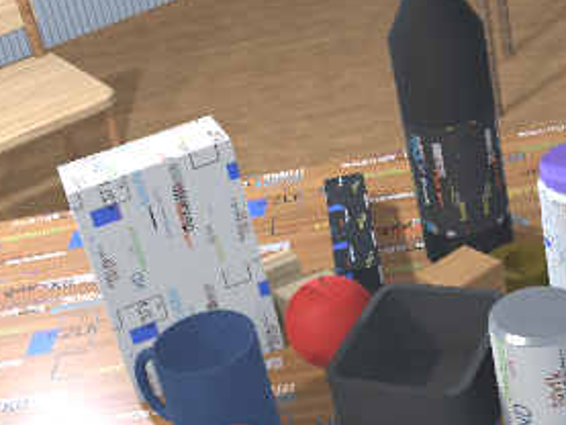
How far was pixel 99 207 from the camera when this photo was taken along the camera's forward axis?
0.932m

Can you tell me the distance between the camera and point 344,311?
963mm

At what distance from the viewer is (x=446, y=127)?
1024mm

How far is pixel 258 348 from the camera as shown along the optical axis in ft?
2.894

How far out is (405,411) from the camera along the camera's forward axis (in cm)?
85.7

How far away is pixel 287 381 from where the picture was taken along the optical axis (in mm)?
1004

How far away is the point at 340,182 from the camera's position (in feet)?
4.043

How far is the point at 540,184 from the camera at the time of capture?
37.71 inches

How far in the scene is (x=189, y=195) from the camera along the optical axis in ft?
3.133
